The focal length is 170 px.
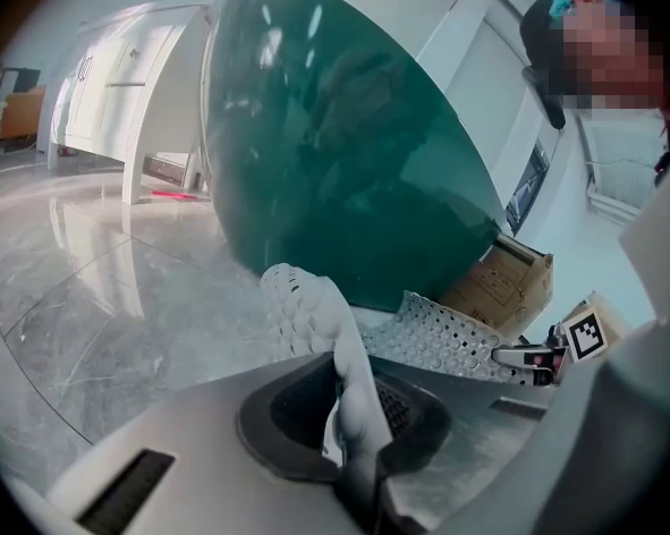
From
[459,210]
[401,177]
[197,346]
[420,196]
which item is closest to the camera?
[197,346]

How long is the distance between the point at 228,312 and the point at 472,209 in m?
0.627

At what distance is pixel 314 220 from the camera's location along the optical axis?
1.101 ft

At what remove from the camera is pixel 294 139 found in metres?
0.235

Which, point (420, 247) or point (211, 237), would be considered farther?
point (211, 237)

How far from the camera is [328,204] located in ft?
1.035

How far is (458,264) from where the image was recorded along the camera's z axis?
0.510 metres

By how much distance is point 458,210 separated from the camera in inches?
14.21

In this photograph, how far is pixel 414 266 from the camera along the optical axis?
1.515 ft

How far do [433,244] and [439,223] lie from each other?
6.1 cm

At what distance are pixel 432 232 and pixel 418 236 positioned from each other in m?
0.040

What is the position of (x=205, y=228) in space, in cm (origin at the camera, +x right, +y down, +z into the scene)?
(-45.8, -14.0, 51.9)

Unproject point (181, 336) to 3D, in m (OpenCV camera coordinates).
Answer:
(-0.255, 0.114, 0.219)

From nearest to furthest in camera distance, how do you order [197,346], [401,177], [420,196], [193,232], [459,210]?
1. [197,346]
2. [401,177]
3. [420,196]
4. [459,210]
5. [193,232]

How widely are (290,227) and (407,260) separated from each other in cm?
30.7

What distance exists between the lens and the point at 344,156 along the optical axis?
26.1 centimetres

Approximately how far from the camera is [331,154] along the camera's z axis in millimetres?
256

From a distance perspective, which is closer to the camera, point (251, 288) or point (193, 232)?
point (251, 288)

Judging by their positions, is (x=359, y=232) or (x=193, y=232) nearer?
(x=359, y=232)

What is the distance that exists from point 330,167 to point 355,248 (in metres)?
0.186

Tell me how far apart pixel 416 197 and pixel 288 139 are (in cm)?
26.8

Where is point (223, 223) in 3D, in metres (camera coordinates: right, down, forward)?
(-0.276, -0.109, 0.379)

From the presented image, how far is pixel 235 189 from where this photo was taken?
0.300 m
